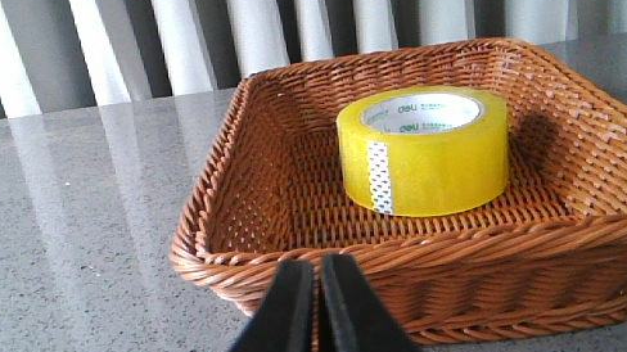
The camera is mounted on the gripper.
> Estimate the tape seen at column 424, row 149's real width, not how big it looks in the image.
I'd estimate 10.5 centimeters.
